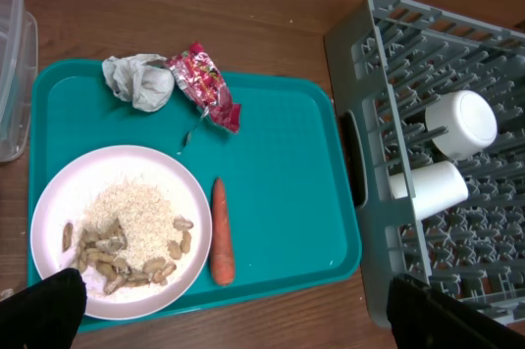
Viewed in portrait after an anticlockwise quarter-turn, does the plate located at (117, 163) lie toward the bottom or top?

bottom

For the white tissue located at (139, 82) to come early in a sideways sweep across the picture, which side should the sweep start on, left or right?

left

Should a gripper that must stay clear of the white tissue located at (139, 82) avoid moving left from the orange-brown stick located at (222, 255), as seen by the camera?

yes

Turning the picture 90 degrees anticlockwise into portrait, which half would hold the plate located at (117, 163), the top or bottom?

bottom

